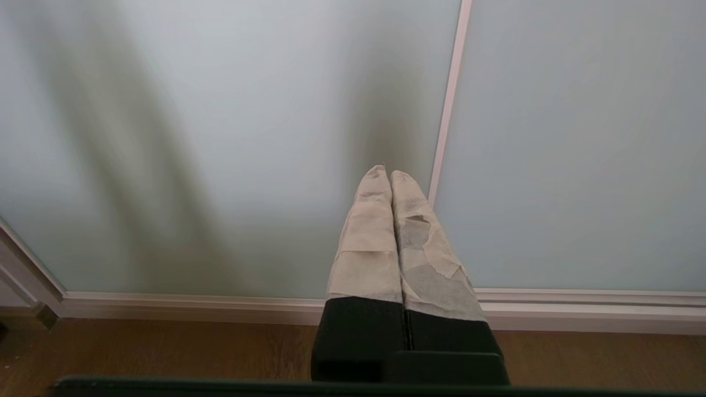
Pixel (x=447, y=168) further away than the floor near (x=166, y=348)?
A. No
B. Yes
A. No
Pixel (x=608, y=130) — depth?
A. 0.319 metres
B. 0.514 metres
B. 0.514 metres
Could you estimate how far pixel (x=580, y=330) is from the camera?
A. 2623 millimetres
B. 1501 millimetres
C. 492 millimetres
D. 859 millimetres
D. 859 millimetres
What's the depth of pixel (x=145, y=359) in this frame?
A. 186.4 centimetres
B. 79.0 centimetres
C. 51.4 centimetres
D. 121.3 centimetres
B. 79.0 centimetres
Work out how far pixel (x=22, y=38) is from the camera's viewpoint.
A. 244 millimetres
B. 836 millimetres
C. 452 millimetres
C. 452 millimetres
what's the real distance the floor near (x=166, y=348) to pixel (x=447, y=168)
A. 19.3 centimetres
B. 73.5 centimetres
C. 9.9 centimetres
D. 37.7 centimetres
B. 73.5 centimetres
